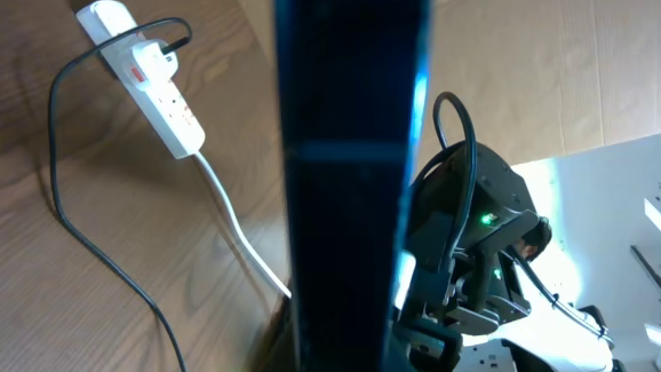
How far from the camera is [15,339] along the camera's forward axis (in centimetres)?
30.6

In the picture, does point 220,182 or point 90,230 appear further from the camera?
point 220,182

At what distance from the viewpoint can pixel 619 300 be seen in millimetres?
4005

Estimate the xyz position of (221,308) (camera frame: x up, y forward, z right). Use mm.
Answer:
(-174, 532, -156)

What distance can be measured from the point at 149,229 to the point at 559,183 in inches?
156.28

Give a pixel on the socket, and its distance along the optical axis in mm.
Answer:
(160, 86), 494 mm

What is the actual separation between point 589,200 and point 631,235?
0.593 m

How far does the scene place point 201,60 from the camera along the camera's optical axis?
2.100 ft

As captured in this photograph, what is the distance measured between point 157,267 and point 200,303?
0.084 meters

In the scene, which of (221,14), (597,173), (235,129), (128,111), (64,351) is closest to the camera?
(64,351)

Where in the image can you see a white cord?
(237, 230)

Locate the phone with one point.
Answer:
(355,198)

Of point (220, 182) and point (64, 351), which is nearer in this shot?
point (64, 351)

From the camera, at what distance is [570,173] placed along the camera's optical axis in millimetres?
3492

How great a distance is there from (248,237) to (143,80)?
0.298 meters

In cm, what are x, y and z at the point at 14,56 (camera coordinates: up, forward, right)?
(12.4, 36.2, -30.4)

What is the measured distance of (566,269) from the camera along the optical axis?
13.089 ft

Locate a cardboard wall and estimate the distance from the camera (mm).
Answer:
[543, 61], 720 mm

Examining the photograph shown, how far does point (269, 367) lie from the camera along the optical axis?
6.2cm

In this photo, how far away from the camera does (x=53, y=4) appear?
41.2 centimetres

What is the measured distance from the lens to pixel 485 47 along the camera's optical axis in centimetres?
73.4
